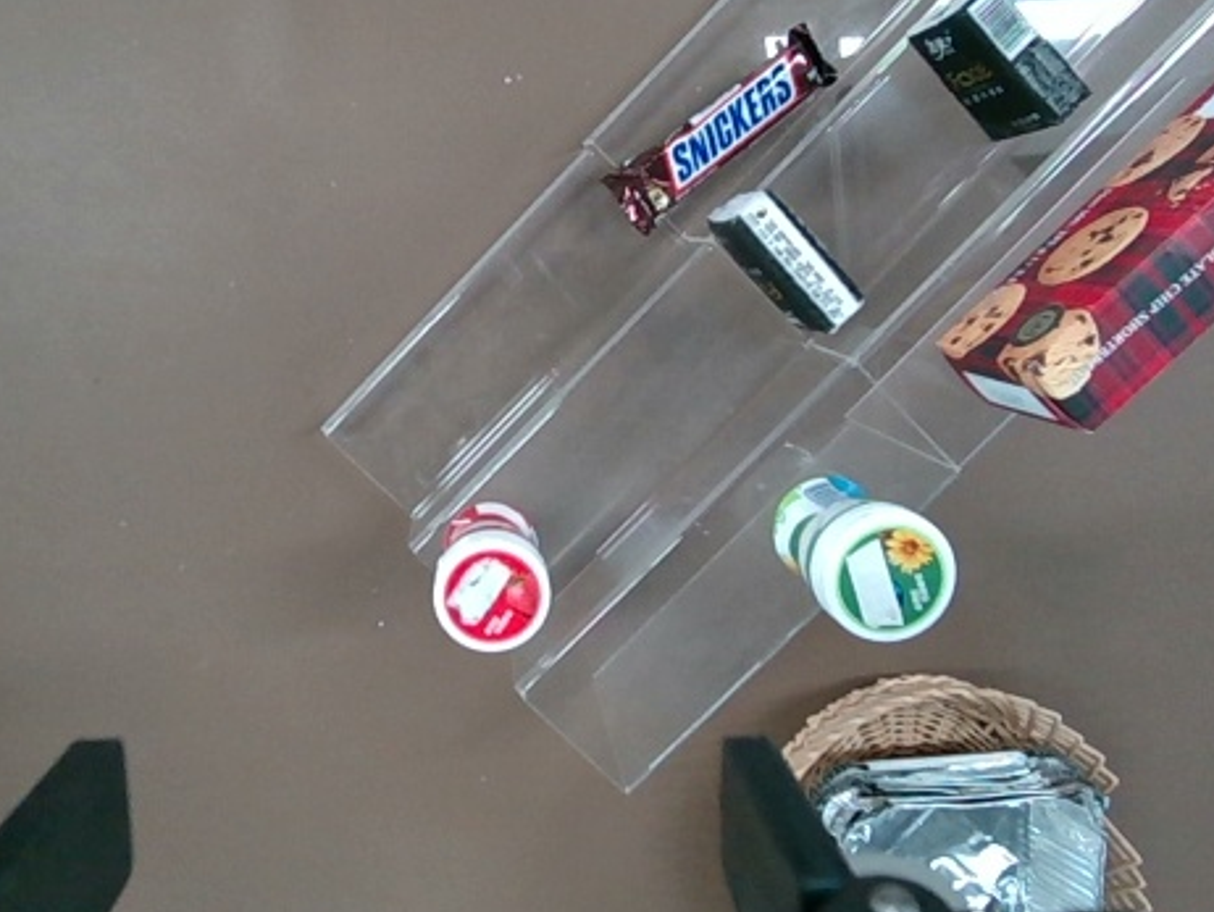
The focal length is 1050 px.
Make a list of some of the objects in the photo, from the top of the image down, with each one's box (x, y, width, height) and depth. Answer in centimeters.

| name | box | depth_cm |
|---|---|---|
| chocolate bar | [604, 24, 232, 210] | 52.3 |
| white red-labeled container | [775, 476, 181, 165] | 37.7 |
| white red-labeled container | [434, 502, 118, 150] | 43.0 |

